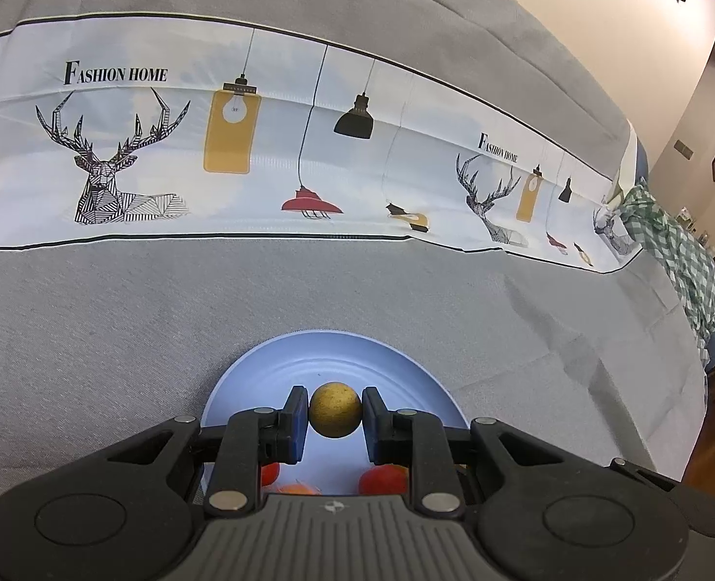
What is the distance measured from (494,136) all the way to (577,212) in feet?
1.466

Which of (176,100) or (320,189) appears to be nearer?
(176,100)

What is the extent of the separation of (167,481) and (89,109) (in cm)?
43.5

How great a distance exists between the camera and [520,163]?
656 mm

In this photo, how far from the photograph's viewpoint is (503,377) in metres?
0.360

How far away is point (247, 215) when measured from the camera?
0.379 meters

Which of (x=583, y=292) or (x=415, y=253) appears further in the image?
(x=583, y=292)

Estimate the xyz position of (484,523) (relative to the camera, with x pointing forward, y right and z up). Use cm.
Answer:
(5.0, 2.2, -3.9)

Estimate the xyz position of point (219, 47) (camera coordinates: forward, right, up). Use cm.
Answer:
(33.1, -15.5, 28.7)

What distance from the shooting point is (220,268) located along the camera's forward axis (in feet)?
1.017

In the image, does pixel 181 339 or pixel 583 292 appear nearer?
pixel 181 339

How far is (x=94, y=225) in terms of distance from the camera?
0.280 m

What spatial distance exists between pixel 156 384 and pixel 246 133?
0.329m

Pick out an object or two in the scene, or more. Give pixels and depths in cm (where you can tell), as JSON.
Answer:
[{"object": "white printed strip", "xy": [248, 152], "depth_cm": 42.7}, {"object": "pale blue plate", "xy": [346, 357], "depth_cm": 28.1}, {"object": "green checked cloth", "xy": [677, 254]}, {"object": "small round yellow-brown fruit", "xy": [336, 409], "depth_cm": 13.1}]

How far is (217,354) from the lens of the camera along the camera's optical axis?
25.1 cm

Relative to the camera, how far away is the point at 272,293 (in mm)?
315

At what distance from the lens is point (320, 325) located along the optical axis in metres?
0.310

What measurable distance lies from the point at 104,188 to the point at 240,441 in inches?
14.82
